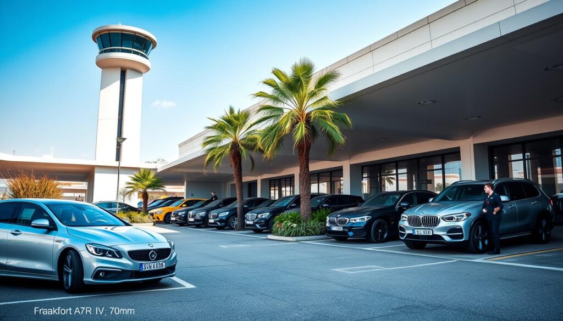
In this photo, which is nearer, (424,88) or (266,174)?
(424,88)

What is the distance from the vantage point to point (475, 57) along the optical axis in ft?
32.5

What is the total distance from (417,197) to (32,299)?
11.5 metres

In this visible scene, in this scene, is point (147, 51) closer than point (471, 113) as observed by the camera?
No

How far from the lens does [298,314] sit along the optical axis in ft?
16.0

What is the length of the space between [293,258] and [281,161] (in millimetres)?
19210

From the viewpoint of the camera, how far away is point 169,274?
250 inches

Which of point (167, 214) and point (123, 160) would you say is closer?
point (167, 214)

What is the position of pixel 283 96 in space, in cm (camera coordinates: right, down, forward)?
(7, -241, 1573)

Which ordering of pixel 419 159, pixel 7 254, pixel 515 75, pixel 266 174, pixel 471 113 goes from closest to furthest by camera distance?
pixel 7 254 < pixel 515 75 < pixel 471 113 < pixel 419 159 < pixel 266 174

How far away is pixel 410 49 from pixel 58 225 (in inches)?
394

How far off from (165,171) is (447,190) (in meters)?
27.5

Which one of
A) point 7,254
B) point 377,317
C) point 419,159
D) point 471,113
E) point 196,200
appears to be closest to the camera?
point 377,317

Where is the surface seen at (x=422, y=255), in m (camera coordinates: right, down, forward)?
(3.38, 2.29, 10.05)

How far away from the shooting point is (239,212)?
20.7 metres

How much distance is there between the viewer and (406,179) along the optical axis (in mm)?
24125

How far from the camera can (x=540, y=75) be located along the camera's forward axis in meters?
11.4

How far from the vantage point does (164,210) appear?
2753 cm

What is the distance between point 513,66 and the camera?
1062cm

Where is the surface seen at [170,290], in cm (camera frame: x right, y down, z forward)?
(-165, 194, 624)

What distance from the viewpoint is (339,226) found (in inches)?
521

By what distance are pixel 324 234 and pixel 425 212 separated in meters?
5.82

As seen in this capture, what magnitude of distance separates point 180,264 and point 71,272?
11.2 ft
